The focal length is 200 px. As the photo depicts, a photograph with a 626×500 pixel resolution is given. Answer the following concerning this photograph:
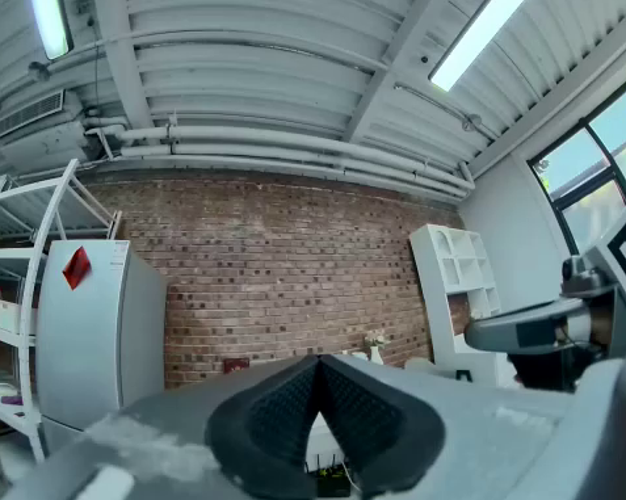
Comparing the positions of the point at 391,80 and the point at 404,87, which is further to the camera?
the point at 404,87

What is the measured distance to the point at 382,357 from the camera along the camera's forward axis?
4.546 ft

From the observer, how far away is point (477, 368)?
3.401ft

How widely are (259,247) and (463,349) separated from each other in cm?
179.7

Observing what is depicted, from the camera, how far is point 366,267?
1.651 metres

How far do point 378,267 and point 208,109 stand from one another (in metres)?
2.028

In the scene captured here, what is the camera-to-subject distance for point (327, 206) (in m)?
1.771

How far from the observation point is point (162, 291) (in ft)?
3.329

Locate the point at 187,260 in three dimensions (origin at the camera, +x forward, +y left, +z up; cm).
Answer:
(125.9, 89.0, -7.2)

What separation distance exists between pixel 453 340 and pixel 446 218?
164.0 centimetres

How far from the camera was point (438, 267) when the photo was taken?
1.503 metres

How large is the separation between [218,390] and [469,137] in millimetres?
2885

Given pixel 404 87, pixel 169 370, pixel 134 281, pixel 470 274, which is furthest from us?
pixel 470 274

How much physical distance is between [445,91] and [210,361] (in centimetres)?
285.0

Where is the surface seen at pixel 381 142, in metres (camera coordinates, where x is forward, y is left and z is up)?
(1.877, -0.715, 1.135)

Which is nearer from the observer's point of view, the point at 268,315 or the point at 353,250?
the point at 268,315

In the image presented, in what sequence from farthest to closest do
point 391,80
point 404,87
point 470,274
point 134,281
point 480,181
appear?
point 480,181 → point 470,274 → point 404,87 → point 391,80 → point 134,281

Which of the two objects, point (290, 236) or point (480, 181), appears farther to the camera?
point (480, 181)

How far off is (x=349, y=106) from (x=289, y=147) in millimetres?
665

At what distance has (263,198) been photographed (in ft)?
5.300

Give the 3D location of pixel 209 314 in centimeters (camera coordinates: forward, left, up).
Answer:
(118.0, 68.3, -42.3)

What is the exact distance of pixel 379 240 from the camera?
1800 millimetres

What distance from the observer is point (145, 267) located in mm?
813
